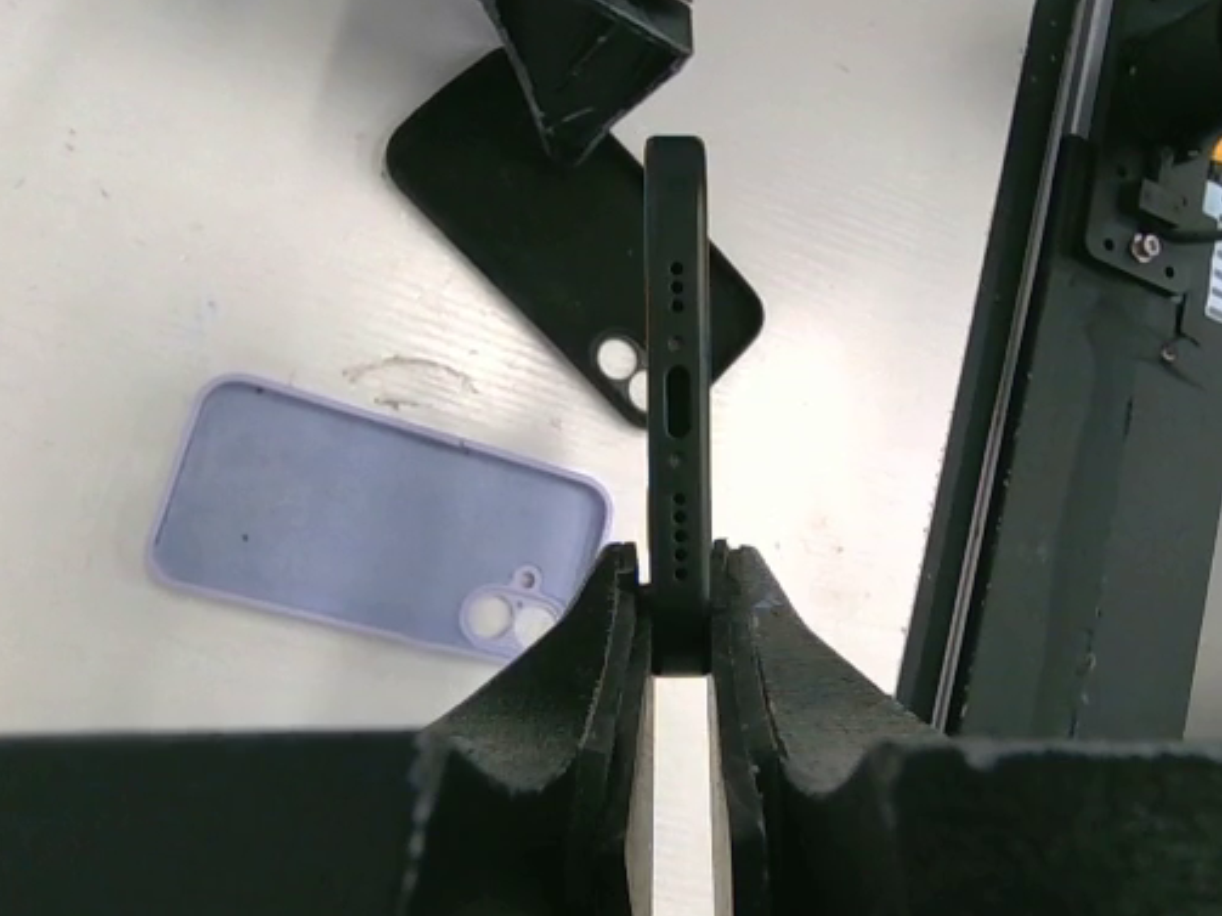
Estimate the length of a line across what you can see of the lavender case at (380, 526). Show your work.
True size: about 7.4 cm
Edges: (351, 628), (410, 428)
Apparent size = sqrt((410 - 351)^2 + (628 - 428)^2) = 209 px
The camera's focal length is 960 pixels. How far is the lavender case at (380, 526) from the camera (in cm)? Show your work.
Depth = focal length * true size / apparent size = 960 * 7.4 / 209 = 34.0 cm
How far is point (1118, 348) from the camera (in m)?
0.470
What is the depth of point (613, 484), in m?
0.373
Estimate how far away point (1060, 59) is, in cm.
47.7
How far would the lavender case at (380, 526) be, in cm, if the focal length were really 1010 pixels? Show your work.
Depth = focal length * true size / apparent size = 1010 * 7.4 / 209 = 35.8 cm
